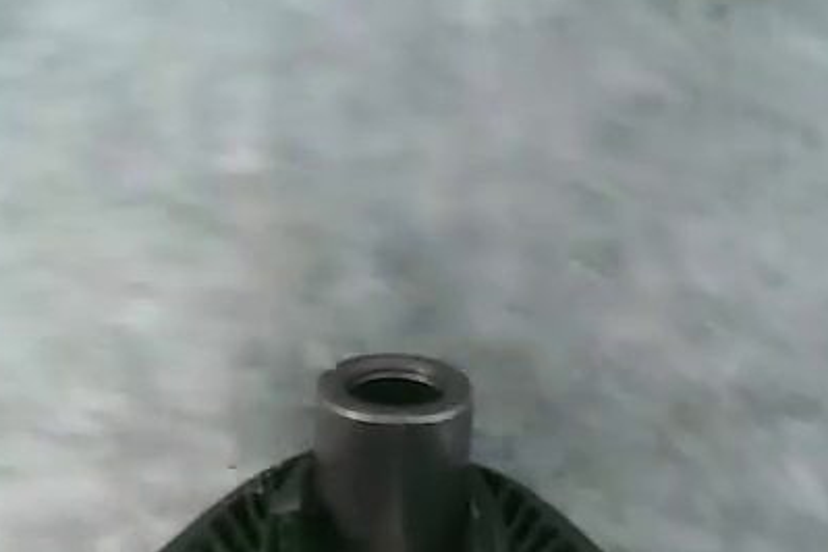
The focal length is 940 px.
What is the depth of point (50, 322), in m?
0.13
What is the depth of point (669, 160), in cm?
12.5
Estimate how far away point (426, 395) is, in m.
0.11
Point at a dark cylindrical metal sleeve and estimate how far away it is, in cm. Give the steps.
Position in the image: (391, 409)
Opposite edges: (324, 509), (465, 514)
Size in the image = √((465 - 324)² + (514 - 509)²) = 141 px
Real size ≈ 1.7 cm
Depth = focal length · real size / size in the image = 940 · 1.7 / 141 = 11.3 cm
